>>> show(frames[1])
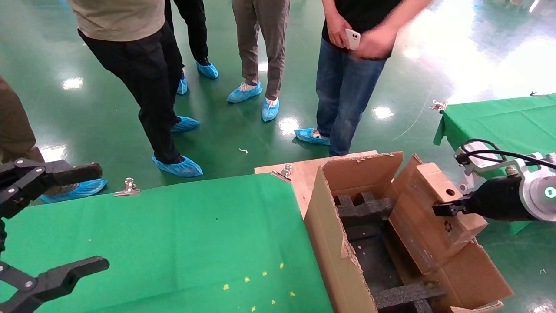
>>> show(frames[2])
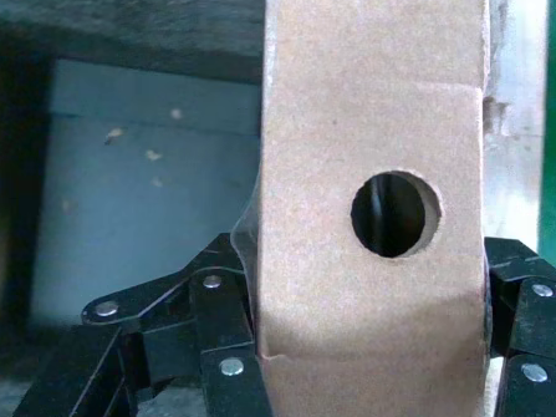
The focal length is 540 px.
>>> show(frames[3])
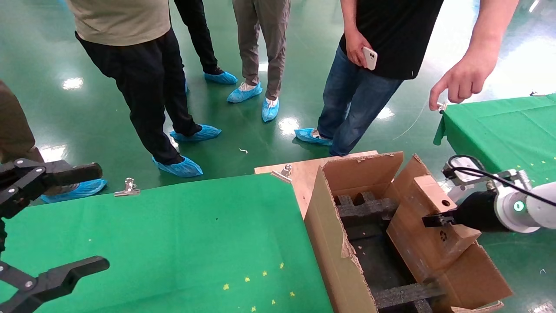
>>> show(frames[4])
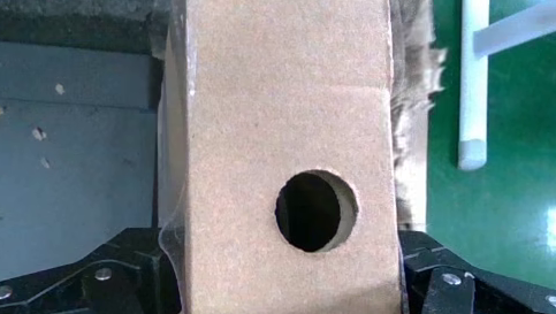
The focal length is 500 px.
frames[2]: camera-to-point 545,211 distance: 45.6 in.
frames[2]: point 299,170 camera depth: 4.6 in.
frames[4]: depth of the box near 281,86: 4.7 in.
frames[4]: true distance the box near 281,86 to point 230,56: 0.5 in.
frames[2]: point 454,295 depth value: 4.6 in.
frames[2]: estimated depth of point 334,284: 4.6 in.
